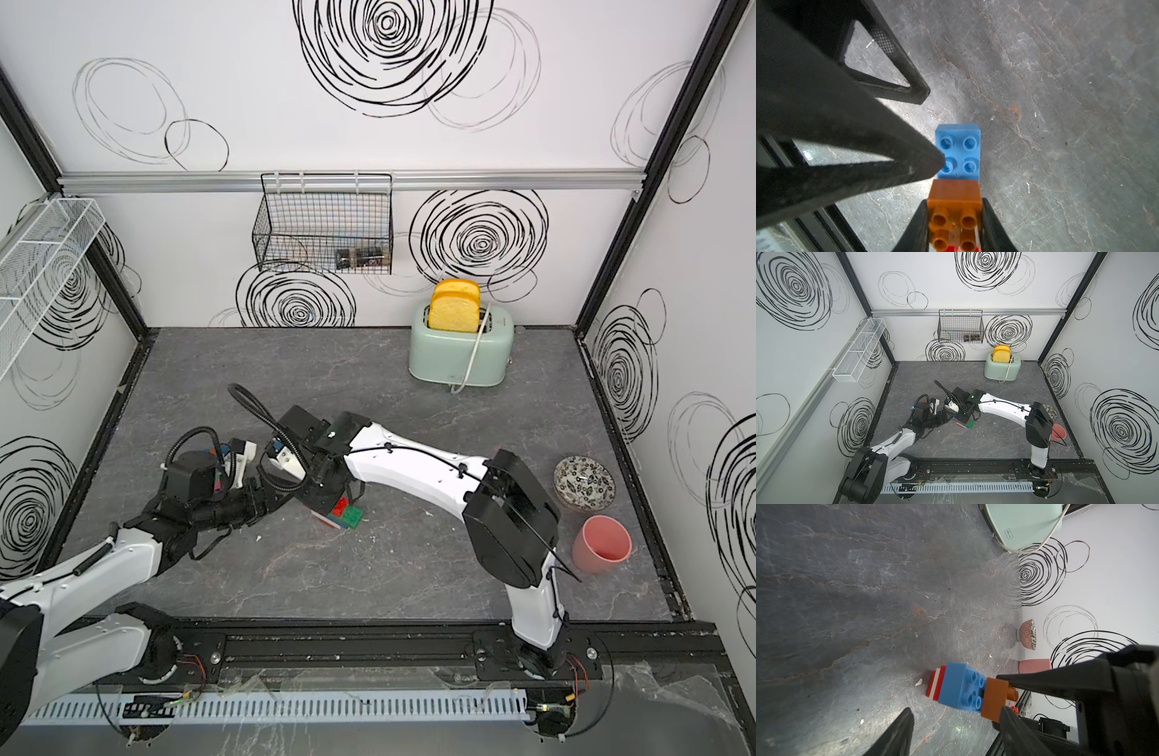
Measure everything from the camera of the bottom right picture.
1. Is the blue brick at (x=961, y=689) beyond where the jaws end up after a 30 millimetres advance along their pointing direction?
no
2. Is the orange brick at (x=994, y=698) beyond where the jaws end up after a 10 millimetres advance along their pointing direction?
yes
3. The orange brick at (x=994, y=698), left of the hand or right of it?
right
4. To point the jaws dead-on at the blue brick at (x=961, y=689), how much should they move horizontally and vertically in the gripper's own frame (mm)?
right by 5 millimetres, then up by 1 millimetre
